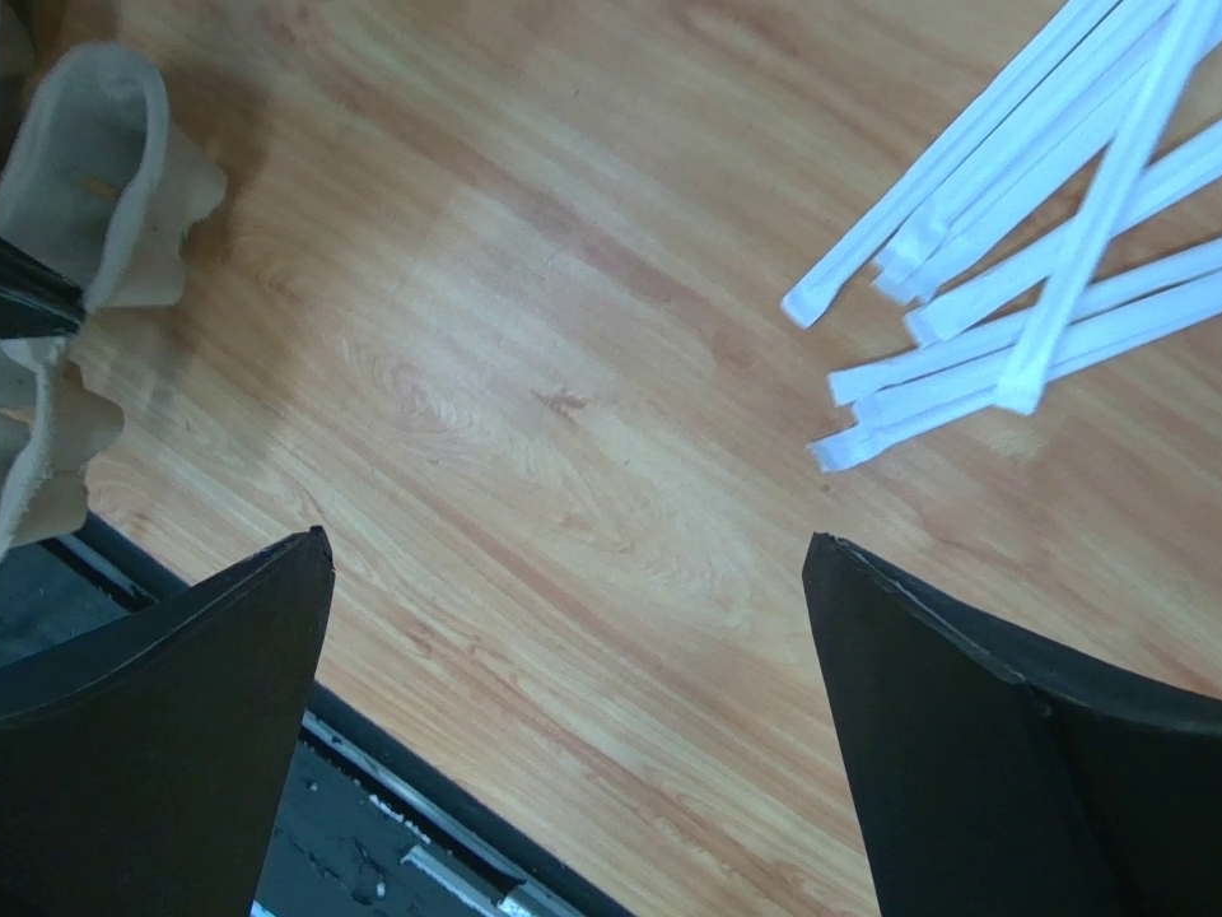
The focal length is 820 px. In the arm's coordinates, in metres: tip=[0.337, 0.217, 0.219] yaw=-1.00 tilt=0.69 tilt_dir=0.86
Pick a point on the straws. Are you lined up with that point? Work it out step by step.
Straws: at (989, 201)
Where the gripper would land if lowered vertically: (686, 392)
Offset right in the picture ≈ 0.106 m
Offset up in the picture ≈ 0.071 m
Picture right, in the arm's axes = (cos(yaw), sin(yaw)) = (cos(-1.00), sin(-1.00)) = (0.540, -0.841)
Picture up, in the arm's axes = (-sin(yaw), cos(yaw)) = (0.841, 0.540)
Move = offset right * picture right + offset up * picture up = 0.106 * (0.540, -0.841) + 0.071 * (0.841, 0.540) = (0.117, -0.051) m
Target = tip + move = (0.337, 0.217) + (0.117, -0.051) = (0.454, 0.166) m
Length of the move = sqrt(0.117^2 + (-0.051)^2) = 0.128 m
Lined up (within 0.02 m)? 0.128 >= 0.02, so no
